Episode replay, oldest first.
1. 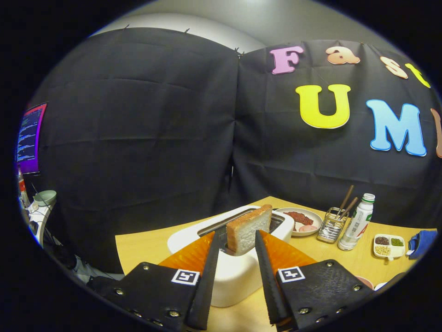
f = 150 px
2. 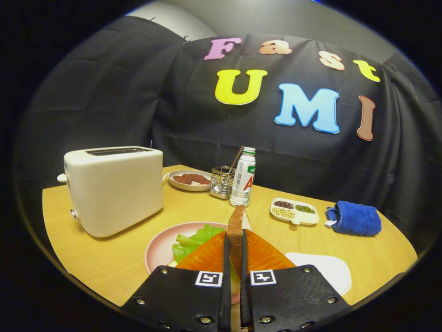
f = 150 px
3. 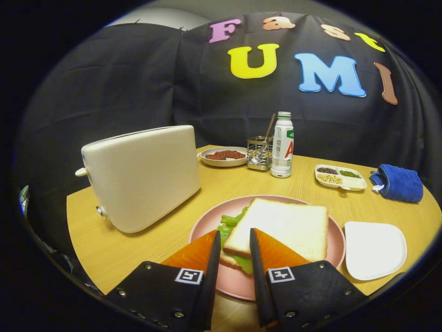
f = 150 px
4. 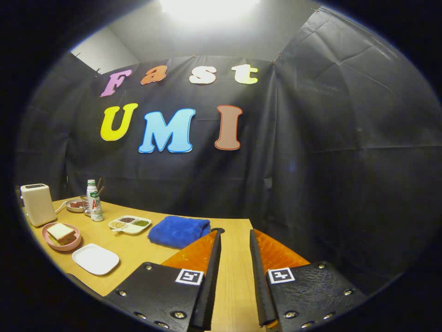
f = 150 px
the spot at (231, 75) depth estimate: 38.0 inches.
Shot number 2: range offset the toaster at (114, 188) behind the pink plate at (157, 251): 1.3 inches.
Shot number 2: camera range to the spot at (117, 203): 9.0 inches.
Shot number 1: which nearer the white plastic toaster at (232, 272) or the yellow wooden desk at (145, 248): The white plastic toaster.
